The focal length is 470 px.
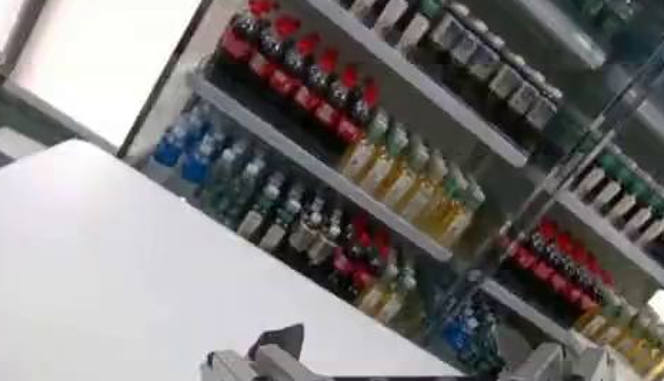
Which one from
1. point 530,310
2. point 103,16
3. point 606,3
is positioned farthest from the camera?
point 103,16

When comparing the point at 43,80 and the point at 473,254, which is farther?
the point at 43,80

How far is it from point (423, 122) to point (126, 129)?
3.878 feet

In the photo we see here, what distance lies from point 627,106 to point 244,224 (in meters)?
1.078

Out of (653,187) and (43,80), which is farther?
(43,80)

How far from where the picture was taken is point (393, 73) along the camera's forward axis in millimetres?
1550

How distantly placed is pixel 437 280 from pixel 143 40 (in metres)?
1.383

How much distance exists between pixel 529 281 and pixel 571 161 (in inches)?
18.42

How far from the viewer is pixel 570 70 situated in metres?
1.402

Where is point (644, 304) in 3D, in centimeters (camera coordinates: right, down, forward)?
(126.4, 45.9, 176.3)

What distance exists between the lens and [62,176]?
0.492 meters

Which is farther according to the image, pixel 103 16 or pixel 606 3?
pixel 103 16

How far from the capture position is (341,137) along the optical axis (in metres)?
1.331

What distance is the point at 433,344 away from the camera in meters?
1.468

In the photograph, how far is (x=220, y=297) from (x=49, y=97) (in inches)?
71.67

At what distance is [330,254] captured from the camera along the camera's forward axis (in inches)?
55.62

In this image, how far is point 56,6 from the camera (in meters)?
1.824

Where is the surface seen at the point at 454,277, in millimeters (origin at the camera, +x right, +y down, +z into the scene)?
(361, 255, 1343)

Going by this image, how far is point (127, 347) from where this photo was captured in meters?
0.364

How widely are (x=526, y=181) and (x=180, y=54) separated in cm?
96.0

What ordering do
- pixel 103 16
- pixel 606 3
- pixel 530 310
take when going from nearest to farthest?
1. pixel 606 3
2. pixel 530 310
3. pixel 103 16

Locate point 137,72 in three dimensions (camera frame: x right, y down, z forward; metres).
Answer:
(-0.731, -0.447, 1.889)

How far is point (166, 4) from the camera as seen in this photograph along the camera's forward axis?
5.914ft
